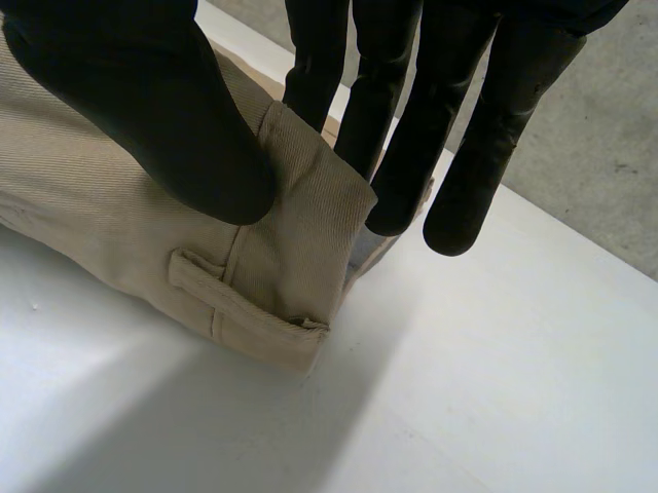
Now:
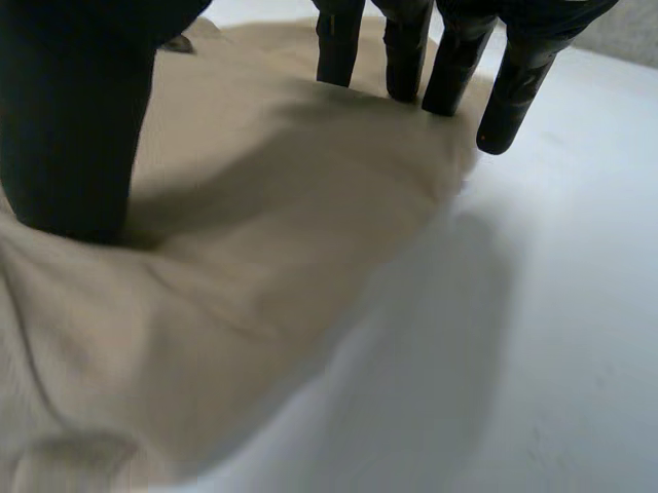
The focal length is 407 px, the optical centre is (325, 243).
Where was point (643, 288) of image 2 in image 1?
[412, 308]
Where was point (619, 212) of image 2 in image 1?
[411, 256]
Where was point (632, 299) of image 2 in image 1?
[404, 315]
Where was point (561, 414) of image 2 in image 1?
[342, 384]
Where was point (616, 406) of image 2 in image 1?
[377, 380]
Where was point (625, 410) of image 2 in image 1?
[382, 383]
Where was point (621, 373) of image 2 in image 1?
[385, 361]
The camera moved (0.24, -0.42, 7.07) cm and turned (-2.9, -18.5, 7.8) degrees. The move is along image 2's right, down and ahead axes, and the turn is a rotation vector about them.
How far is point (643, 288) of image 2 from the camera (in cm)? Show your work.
In image 1: (412, 308)
Lens distortion: small
With the camera's turn undone = (412, 308) rotated by (2.9, 18.5, -7.8) degrees = (572, 271)
Parallax in x = 572 − 643 = -71 px
Pixels from centre = 572 − 325 = 247 px
Depth = (focal length × move right − pixels from centre × move ahead) ÷ parallax = (407 × 0.24 − 247 × 7.07) ÷ (-71) = (97.68 − 1746.29) ÷ (-71) = -1648.61 ÷ (-71) = 23.2 cm
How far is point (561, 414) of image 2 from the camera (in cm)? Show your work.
In image 1: (342, 384)
Lens distortion: small
With the camera's turn undone = (342, 384) rotated by (2.9, 18.5, -7.8) degrees = (498, 358)
Parallax in x = 498 − 561 = -63 px
Pixels from centre = 498 − 325 = 173 px
Depth = (focal length × move right − pixels from centre × move ahead) ÷ parallax = (407 × 0.24 − 173 × 7.07) ÷ (-63) = (97.68 − 1223.11) ÷ (-63) = -1125.43 ÷ (-63) = 17.9 cm
